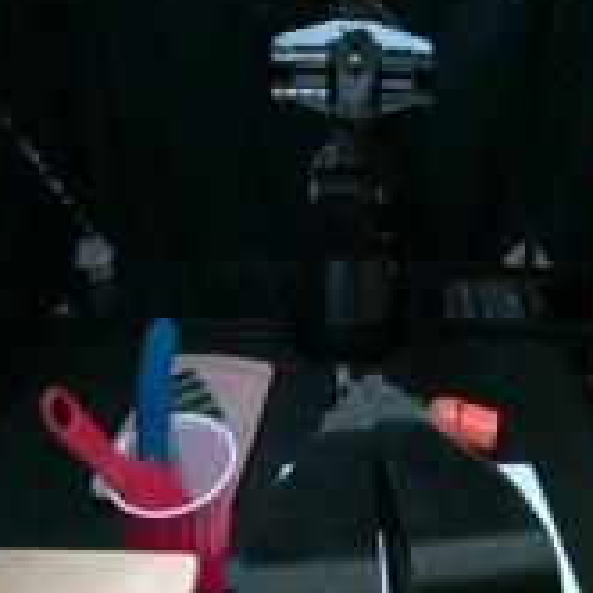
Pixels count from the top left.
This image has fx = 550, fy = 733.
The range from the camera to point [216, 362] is 761 mm.
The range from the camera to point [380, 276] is 780 mm.
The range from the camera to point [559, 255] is 921 mm.
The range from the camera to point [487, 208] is 932 mm.
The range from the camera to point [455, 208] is 934 mm.
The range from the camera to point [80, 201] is 993 mm.
